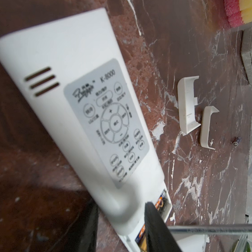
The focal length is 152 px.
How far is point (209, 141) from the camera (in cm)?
24.3
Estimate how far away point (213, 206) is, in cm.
27.4
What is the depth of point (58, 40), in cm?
6.3
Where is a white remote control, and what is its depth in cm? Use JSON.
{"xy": [69, 107], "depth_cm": 6.6}
